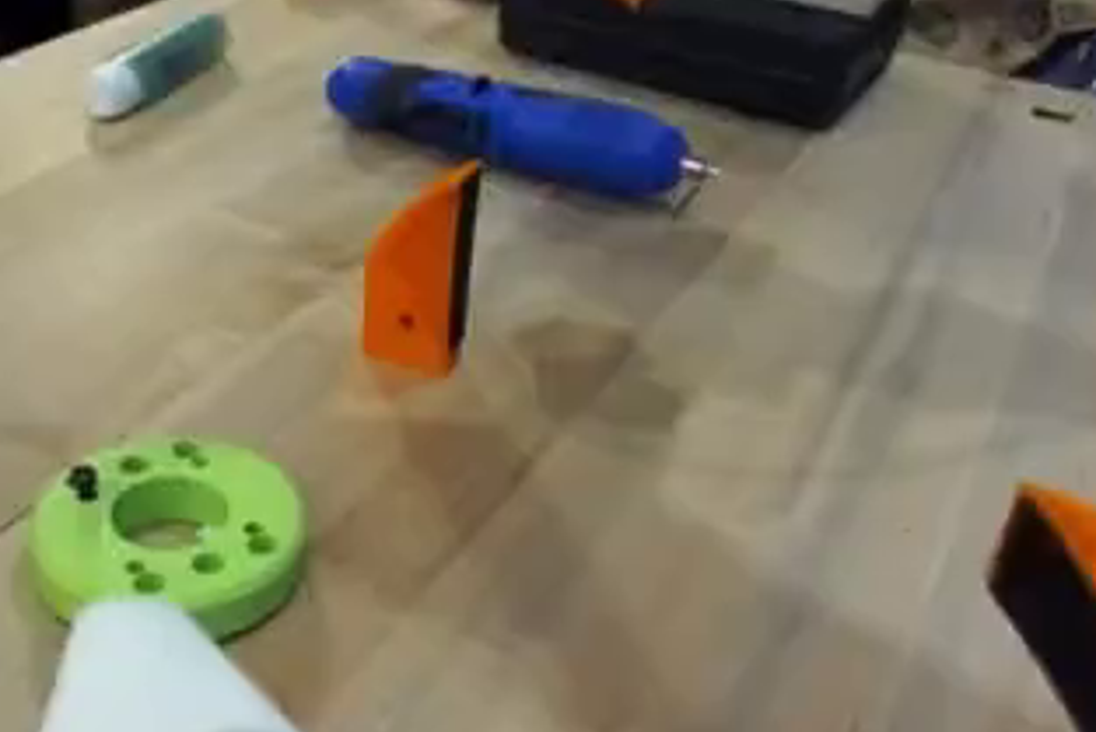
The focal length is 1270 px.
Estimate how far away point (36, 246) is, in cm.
59.9
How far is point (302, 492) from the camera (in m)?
0.462
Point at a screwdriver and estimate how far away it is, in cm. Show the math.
Pixel: (586, 145)
Edge pixels: (327, 83), (712, 172)
Size in pixels = sqrt((712 - 327)^2 + (172 - 83)^2) = 395 px
Actual size ≈ 22.1 cm
Distance from the camera = focal length * actual size / size in pixels = 1270 * 22.1 / 395 = 71.1 cm
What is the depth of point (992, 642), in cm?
42.3
